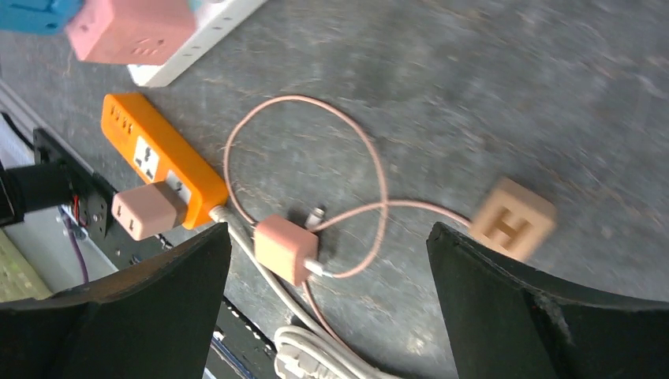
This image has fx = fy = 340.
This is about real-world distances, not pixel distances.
the spot at x=76, y=16 ↔ the spot at x=620, y=253 distance - 35 centimetres
the spot at x=281, y=346 depth (from camera) - 30 centimetres
less depth (the spot at x=289, y=69 vs the spot at x=620, y=253) - the spot at x=620, y=253
the spot at x=137, y=357 vs the spot at x=76, y=16 nearer - the spot at x=137, y=357
nearer of the spot at x=318, y=180 and the spot at x=487, y=157 - the spot at x=487, y=157
real distance the spot at x=318, y=180 to the spot at x=289, y=69 - 8 centimetres
d(the spot at x=137, y=357, the spot at x=281, y=346) - 24 centimetres
